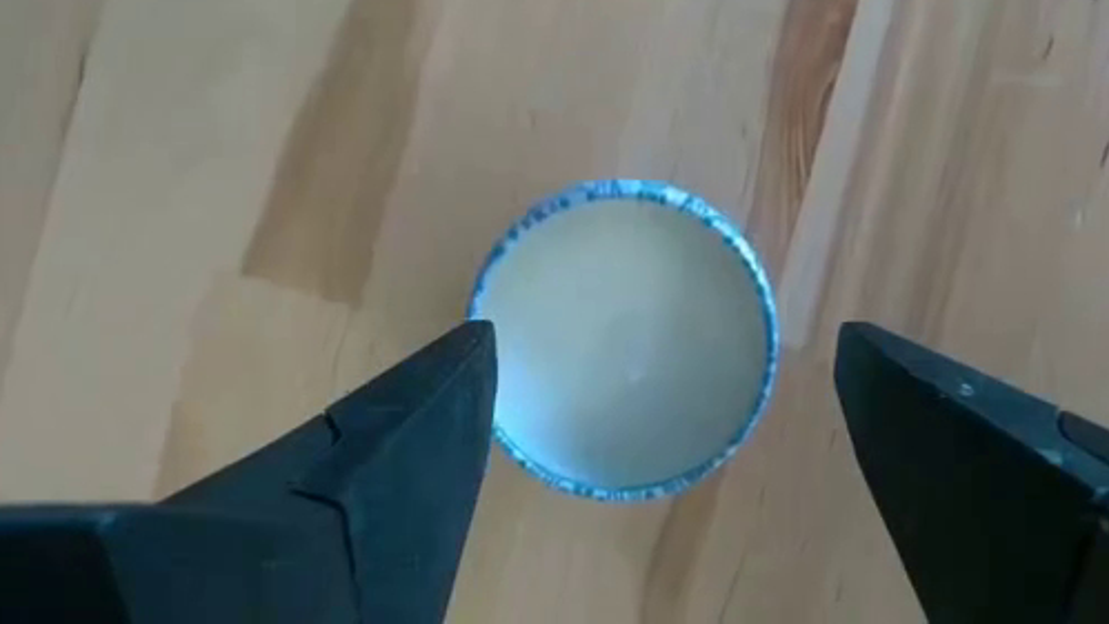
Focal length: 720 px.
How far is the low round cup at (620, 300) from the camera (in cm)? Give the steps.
True span ~ 6.0 cm
Edges: (595, 182), (662, 493)
Span in pixels = sqrt((662 - 595)**2 + (493 - 182)**2) = 318 px
Distance = focal length * true span / span in pixels = 720 * 6.0 / 318 = 13.6 cm
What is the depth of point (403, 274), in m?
0.169
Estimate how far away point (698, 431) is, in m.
0.135
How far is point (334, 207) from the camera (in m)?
0.169
